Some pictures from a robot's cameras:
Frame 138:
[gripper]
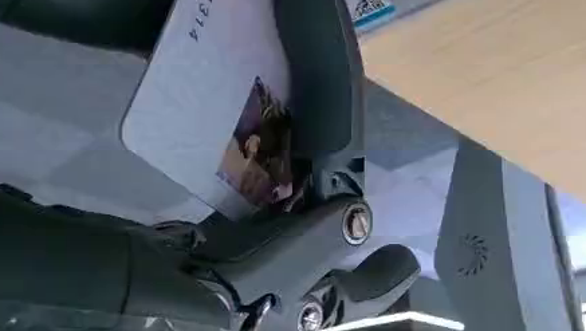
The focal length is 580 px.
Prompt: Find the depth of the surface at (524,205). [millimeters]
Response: 1329 millimeters

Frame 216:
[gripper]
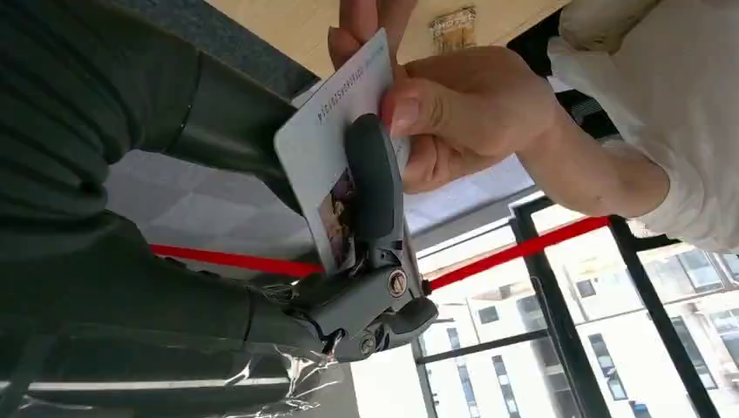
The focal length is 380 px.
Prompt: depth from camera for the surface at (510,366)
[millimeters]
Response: 3314 millimeters

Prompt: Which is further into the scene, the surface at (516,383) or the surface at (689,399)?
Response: the surface at (516,383)

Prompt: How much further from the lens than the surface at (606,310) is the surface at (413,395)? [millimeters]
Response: 534 millimeters

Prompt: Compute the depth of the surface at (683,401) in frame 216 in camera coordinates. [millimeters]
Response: 2560 millimeters

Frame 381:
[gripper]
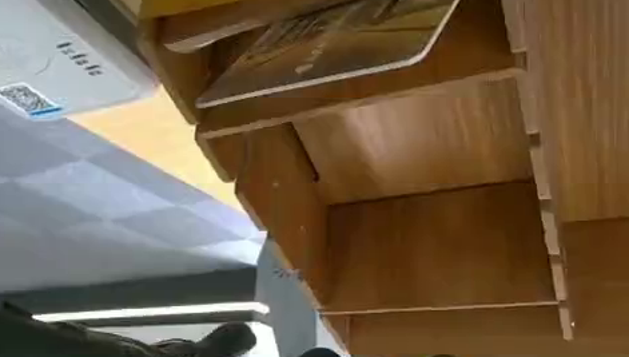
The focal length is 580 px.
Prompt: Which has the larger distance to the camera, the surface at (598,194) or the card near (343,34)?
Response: the surface at (598,194)

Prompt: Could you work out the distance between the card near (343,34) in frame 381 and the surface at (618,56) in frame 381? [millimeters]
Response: 109 millimeters

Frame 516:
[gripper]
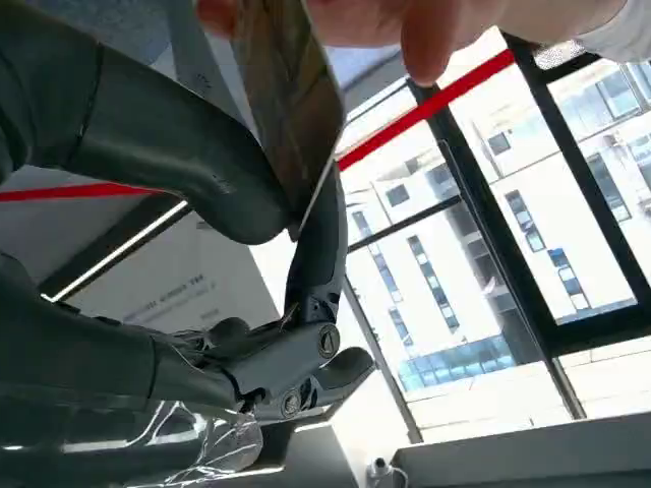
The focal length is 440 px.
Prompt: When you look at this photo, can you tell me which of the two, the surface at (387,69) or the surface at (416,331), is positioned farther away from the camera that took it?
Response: the surface at (416,331)

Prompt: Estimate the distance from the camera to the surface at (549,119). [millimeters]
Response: 3108 millimeters

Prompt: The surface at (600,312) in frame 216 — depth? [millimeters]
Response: 2944 millimeters

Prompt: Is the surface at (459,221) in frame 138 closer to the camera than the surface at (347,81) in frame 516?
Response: yes

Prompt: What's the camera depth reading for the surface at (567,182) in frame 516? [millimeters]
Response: 3168 millimeters

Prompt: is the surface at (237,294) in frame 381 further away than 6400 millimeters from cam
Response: no

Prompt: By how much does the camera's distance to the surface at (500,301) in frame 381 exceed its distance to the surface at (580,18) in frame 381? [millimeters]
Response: 32 millimeters

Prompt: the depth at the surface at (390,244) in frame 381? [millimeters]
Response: 246 millimeters

